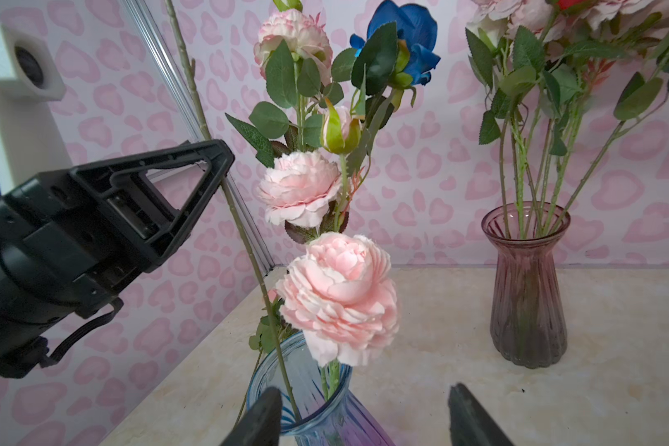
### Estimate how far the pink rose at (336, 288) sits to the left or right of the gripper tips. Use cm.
Left 1.2 cm

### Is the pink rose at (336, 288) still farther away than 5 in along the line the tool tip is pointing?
No

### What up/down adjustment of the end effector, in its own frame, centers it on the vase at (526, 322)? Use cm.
Down 17.7 cm

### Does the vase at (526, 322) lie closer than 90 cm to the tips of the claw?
Yes

